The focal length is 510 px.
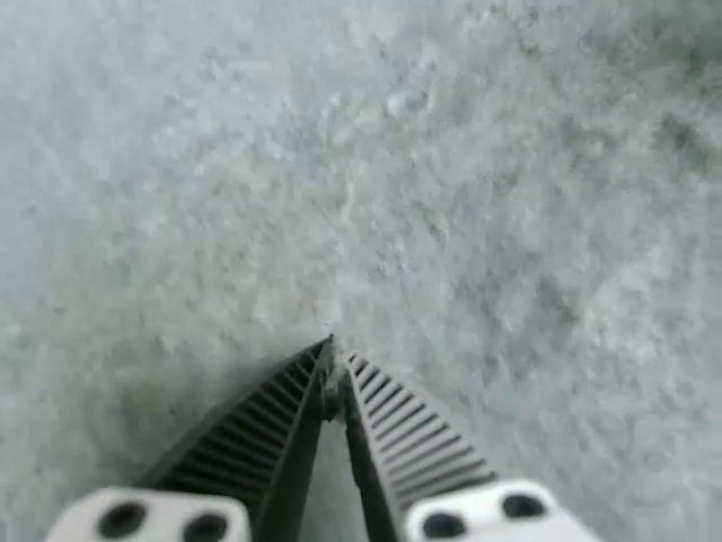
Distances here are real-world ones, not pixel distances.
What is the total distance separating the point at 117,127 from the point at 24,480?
138mm

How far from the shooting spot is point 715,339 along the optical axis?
0.426 ft

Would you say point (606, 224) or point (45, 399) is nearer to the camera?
point (606, 224)

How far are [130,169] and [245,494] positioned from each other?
0.520 feet

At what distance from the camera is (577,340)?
139 millimetres

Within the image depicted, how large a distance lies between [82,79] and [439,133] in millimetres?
165

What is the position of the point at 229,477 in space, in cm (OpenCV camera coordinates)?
(-2.2, 3.5, 8.7)

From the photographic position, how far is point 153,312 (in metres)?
0.180

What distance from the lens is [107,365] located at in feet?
0.588

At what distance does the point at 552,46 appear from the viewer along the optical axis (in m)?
0.167

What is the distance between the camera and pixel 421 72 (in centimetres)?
17.9

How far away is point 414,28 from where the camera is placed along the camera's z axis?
0.185 m

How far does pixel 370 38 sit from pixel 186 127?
0.079 meters

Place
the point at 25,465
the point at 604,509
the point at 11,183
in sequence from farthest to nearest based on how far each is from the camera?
the point at 11,183, the point at 25,465, the point at 604,509

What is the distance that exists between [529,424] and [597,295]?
1.57 inches

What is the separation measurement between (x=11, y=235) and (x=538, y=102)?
0.689ft

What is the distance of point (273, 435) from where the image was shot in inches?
3.81

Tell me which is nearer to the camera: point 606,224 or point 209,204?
point 606,224

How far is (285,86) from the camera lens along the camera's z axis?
0.636ft

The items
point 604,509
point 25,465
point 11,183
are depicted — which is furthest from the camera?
point 11,183

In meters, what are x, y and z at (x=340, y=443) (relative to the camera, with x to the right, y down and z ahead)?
(-0.006, 0.050, 0.148)

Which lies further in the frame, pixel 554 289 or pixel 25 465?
pixel 25 465

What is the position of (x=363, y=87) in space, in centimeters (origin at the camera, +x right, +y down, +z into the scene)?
(0.1, -6.6, 18.3)
